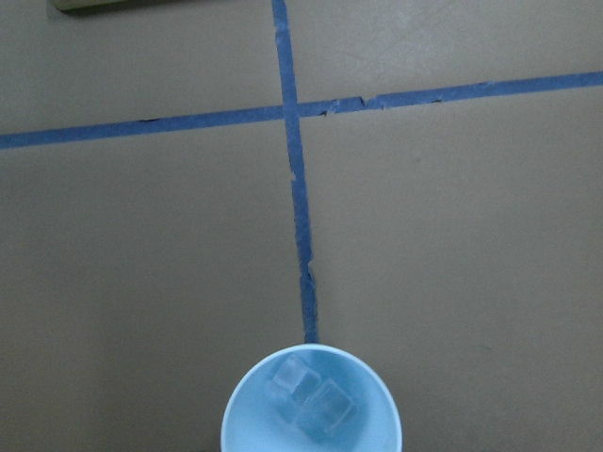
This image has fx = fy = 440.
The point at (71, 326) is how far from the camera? about 27.7 centimetres
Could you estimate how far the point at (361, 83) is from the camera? about 29.4 centimetres
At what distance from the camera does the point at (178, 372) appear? about 27.1 centimetres
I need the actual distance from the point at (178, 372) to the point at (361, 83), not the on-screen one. about 22.2 centimetres
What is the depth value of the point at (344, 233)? about 28.1 centimetres
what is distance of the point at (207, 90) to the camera about 29.6 centimetres
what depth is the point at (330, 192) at about 28.4 centimetres
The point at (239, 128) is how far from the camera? about 29.2 centimetres
